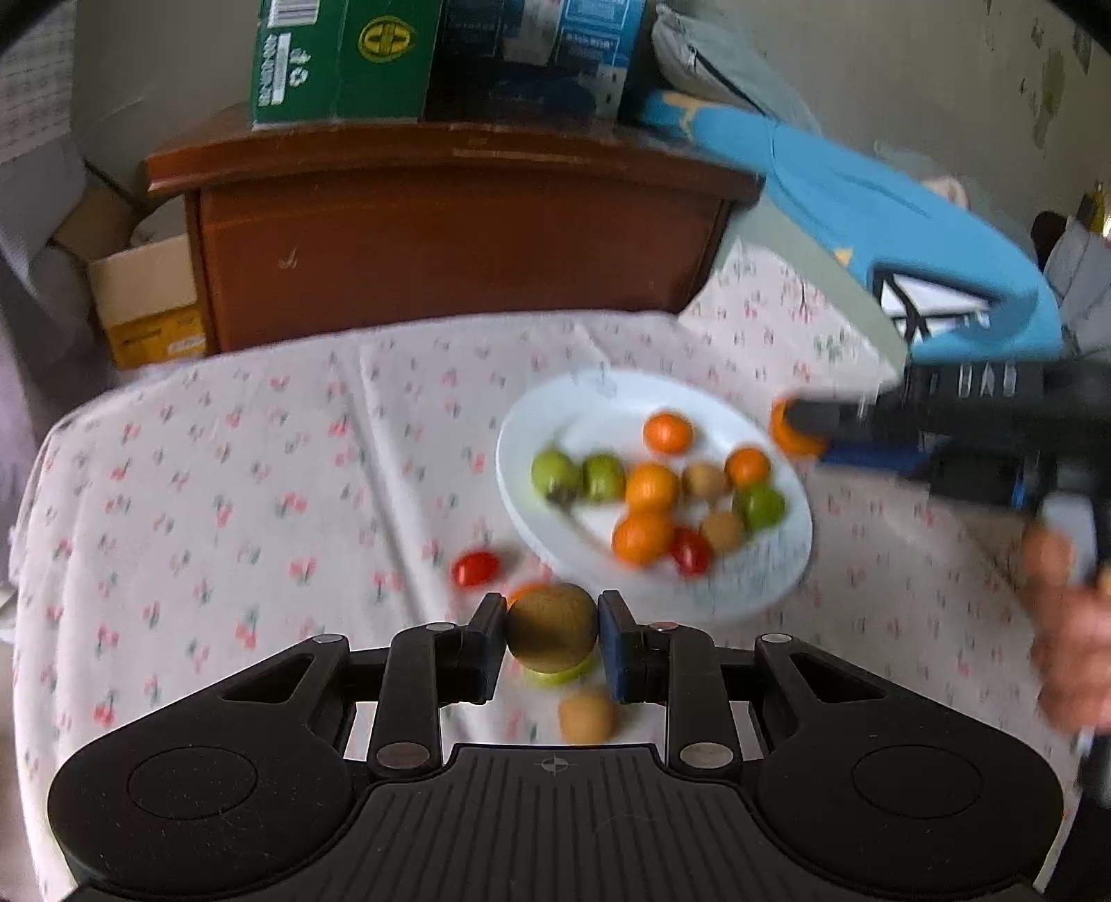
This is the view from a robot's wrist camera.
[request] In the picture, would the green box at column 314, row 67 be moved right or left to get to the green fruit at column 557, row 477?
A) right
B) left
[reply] A) right
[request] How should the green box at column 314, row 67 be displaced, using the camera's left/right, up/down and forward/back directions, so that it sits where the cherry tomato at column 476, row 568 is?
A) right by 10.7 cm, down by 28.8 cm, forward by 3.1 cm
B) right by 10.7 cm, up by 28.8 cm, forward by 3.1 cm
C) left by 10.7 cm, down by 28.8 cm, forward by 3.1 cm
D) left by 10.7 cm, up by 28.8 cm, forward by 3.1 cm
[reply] A) right by 10.7 cm, down by 28.8 cm, forward by 3.1 cm
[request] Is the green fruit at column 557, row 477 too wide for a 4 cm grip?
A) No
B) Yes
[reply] A) No
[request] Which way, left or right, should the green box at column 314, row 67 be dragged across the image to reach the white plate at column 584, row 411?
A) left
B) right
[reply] B) right
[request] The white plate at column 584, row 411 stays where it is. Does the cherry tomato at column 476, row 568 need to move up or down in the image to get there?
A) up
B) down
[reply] A) up
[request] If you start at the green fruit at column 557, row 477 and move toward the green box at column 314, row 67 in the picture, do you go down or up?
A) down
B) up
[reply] B) up
